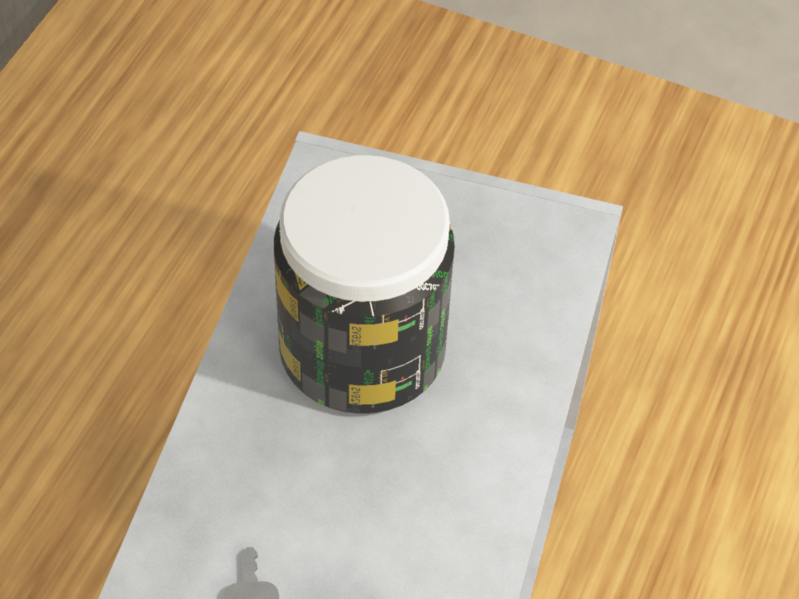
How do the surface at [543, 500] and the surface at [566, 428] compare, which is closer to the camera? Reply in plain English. That would be the surface at [543, 500].
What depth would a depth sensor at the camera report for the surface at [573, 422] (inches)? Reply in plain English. 42.9 in, roughly.
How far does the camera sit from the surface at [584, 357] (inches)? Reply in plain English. The depth is 40.5 in.
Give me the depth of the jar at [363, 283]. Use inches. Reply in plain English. Its depth is about 29.4 in.
